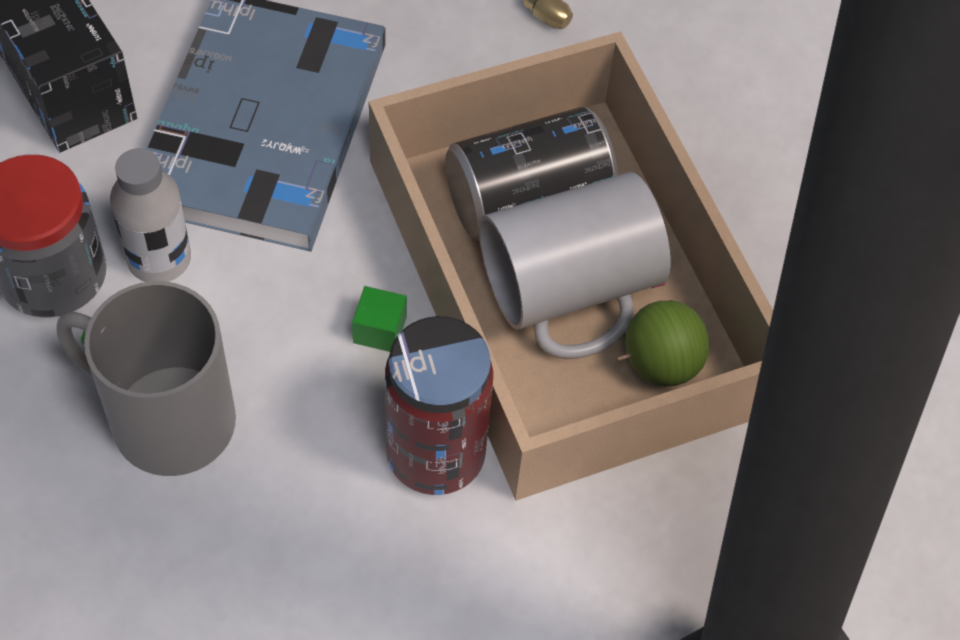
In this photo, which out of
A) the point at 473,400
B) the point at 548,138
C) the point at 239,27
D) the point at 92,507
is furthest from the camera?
the point at 239,27

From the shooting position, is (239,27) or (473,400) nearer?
(473,400)

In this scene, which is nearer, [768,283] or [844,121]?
[844,121]

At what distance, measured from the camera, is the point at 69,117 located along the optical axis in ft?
4.023

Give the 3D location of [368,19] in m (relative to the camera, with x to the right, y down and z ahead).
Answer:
(-0.090, -0.242, 1.332)

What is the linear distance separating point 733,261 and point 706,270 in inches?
2.20

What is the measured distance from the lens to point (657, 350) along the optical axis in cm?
112.4

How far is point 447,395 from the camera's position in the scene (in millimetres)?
1009

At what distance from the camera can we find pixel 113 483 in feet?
3.663

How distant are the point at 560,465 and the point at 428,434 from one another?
0.108 m

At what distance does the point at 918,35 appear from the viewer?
498mm

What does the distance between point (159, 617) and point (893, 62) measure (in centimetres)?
70.6

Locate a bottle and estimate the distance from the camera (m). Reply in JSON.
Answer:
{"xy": [149, 218], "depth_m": 1.129}

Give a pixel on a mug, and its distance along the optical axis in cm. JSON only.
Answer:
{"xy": [575, 257], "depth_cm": 111.3}

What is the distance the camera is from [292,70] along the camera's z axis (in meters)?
1.273

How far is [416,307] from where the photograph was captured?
1196 millimetres

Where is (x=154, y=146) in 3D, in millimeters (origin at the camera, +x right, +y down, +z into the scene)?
(-243, -129, 1231)

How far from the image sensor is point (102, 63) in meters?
1.200

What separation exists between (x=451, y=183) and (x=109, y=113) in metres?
0.266
